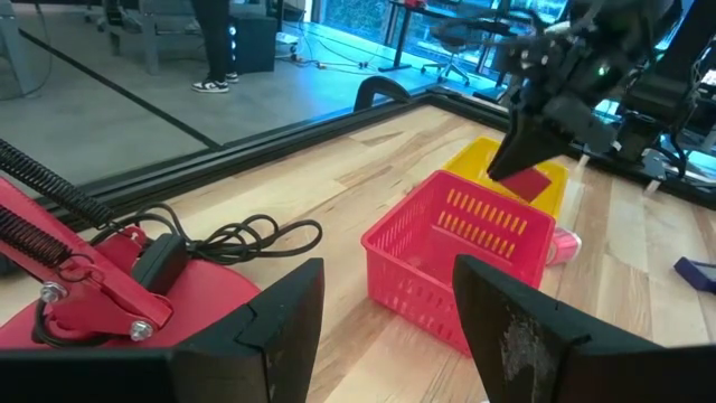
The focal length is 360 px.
The spot at pixel (453,249) sits 35 cm from the camera.
Between the spot at pixel (552,102) and the spot at pixel (31,329), the distance is 38 cm.
The camera is separated from the spot at pixel (312,80) by 389 cm.
The spot at pixel (552,102) has a depth from the camera of 30 cm.
By my estimate, the spot at pixel (282,83) is 361 cm from the camera.
Comparing how far the spot at pixel (31,329) and the spot at pixel (497,176) are from the camera, the farther is the spot at pixel (497,176).
A string stretched from the spot at pixel (312,80) to the spot at pixel (497,176) would measure 380 cm.
In camera coordinates, the spot at pixel (149,166) has a depth of 200 cm.
